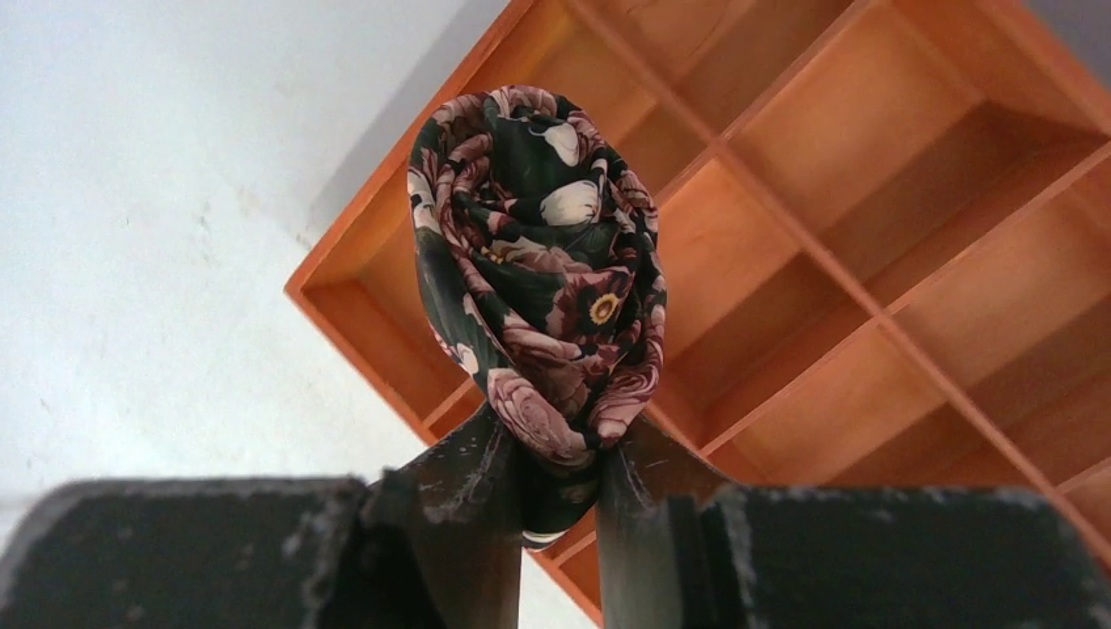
Tell me how wide the black rose-printed fabric necktie is.
A: 4.9 cm B: 7.1 cm
A
Where along the depth axis is the black rose-printed fabric necktie, counting from the camera?
A: 34.0 cm B: 11.8 cm C: 20.0 cm
B
Roughly how far is the black rose-printed fabric necktie seen at [533, 210] from the wooden box seen at [862, 138] in the actual scene?
A: 50.1 cm B: 17.1 cm C: 29.3 cm
B
